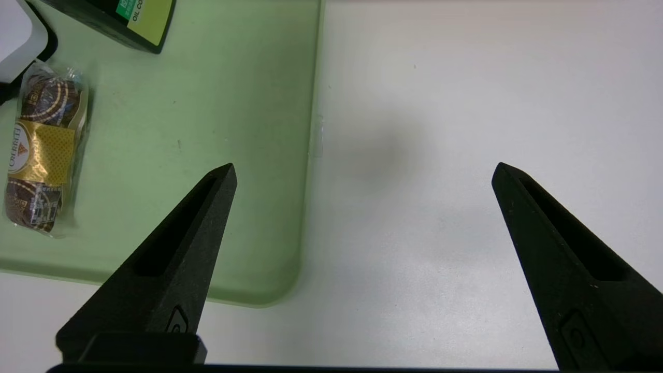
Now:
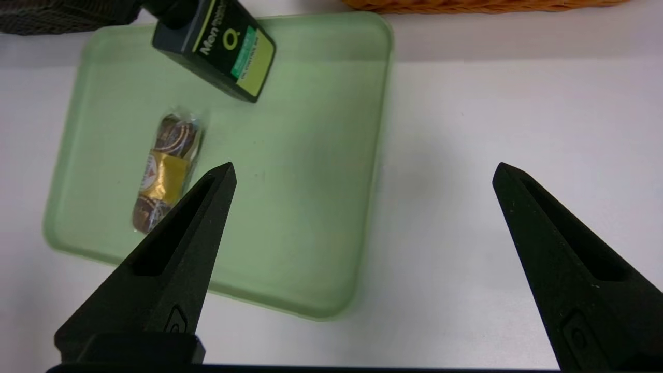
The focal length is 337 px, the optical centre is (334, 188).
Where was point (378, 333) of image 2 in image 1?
[324, 314]
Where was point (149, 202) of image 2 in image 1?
[26, 187]
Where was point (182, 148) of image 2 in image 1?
[63, 114]
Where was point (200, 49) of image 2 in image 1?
out of view
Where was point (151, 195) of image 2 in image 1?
[27, 177]
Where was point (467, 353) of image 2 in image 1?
[416, 324]
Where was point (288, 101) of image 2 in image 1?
[200, 51]
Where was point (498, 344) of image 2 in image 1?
[447, 312]
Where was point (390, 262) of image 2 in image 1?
[333, 238]
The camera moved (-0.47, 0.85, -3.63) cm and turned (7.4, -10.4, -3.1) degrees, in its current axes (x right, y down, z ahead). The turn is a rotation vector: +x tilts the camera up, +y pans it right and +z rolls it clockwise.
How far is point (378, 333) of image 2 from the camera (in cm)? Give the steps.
Match in image 1: (324, 314)
Lens distortion: small
Corrected for the turn = (324, 314) rotated by (-7.4, 10.4, 3.1) degrees = (378, 369)
Parallax in y = 369 - 333 = 36 px
Pixels from centre = 369 - 188 = 181 px
Depth = (focal length · move down - pixels from centre · move ahead) / parallax = (337 · 0.85 - 181 · (-3.63)) / 36 = (286.45 - (-657.03)) / 36 = 943.48 / 36 = 26.2 cm
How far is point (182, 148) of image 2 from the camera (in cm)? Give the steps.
Match in image 1: (63, 114)
Lens distortion: small
Corrected for the turn = (63, 114) rotated by (-7.4, 10.4, 3.1) degrees = (158, 153)
Parallax in x = 158 - 182 = -24 px
Pixels from centre = 158 - 334 = -176 px
Depth = (focal length · move right - pixels from centre · move ahead) / parallax = (337 · (-0.47) - (-176) · (-3.63)) / (-24) = (-158.39 - 638.88) / (-24) = -797.27 / (-24) = 33.2 cm
